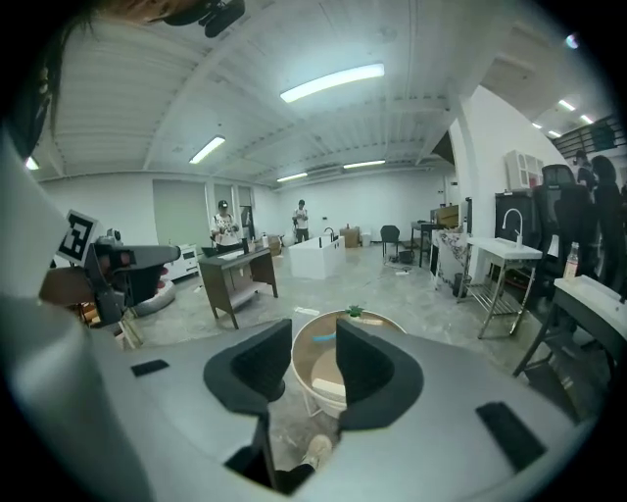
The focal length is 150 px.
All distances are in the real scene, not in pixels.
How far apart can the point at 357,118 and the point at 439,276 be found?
2571 millimetres

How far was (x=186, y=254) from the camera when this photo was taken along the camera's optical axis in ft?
8.84

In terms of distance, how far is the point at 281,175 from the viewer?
4559 millimetres

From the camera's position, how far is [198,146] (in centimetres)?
208.9

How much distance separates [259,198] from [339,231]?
3138mm

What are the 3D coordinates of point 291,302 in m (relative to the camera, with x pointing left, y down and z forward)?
(0.274, 0.679, 1.824)

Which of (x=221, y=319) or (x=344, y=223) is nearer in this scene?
(x=221, y=319)

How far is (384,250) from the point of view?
10.891ft

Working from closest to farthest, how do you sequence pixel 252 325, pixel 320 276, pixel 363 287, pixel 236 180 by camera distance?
pixel 252 325, pixel 363 287, pixel 320 276, pixel 236 180

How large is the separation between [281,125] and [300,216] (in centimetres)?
236.1

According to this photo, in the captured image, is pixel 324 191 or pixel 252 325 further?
pixel 324 191

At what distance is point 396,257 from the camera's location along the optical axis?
9.532 ft

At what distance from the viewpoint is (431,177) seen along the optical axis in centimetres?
357.7

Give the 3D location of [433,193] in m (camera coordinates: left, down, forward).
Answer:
(-3.735, -1.733, 3.664)

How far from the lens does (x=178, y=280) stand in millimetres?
2740

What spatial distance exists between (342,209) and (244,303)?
4273mm

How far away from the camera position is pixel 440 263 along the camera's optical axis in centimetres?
153.5
